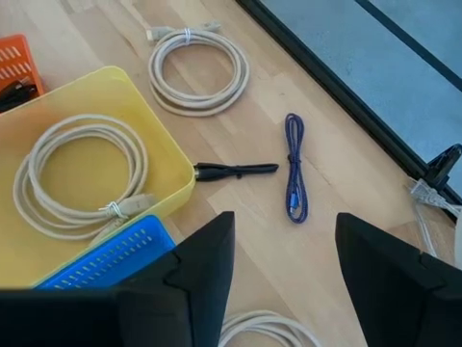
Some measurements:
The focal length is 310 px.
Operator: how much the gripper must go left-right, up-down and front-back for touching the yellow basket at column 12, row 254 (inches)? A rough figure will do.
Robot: Move the gripper 11 in to the left, 6 in down and 8 in forward.
